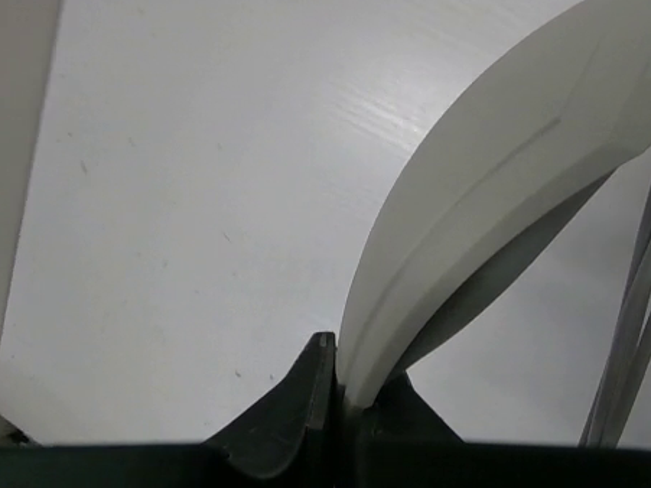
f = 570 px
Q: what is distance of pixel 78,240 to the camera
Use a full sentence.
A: In camera coordinates, pixel 78,240 has a depth of 43cm.
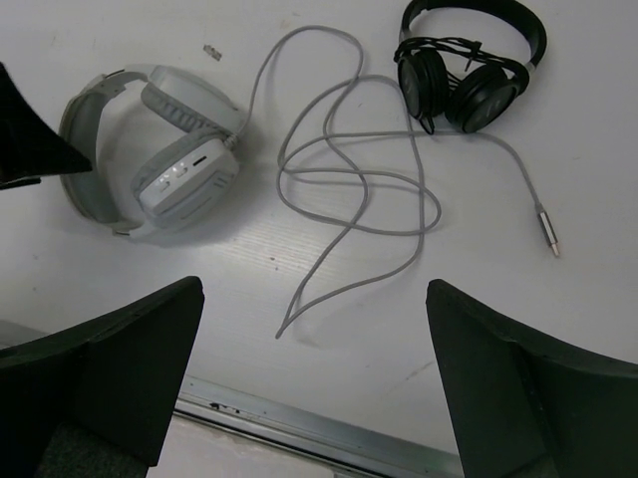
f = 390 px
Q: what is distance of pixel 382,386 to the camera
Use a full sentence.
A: In camera coordinates, pixel 382,386 has a depth of 40cm.
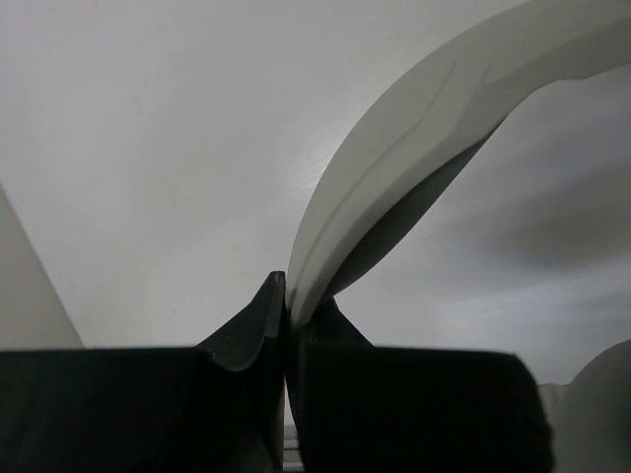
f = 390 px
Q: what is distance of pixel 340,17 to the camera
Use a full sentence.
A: In camera coordinates, pixel 340,17 has a depth of 28cm.
